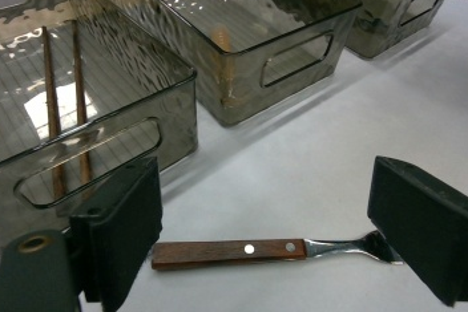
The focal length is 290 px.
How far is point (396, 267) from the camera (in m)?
0.191
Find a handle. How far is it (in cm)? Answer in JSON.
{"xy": [177, 255], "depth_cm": 18.1}
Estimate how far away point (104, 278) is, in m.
0.065
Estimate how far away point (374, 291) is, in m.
0.181
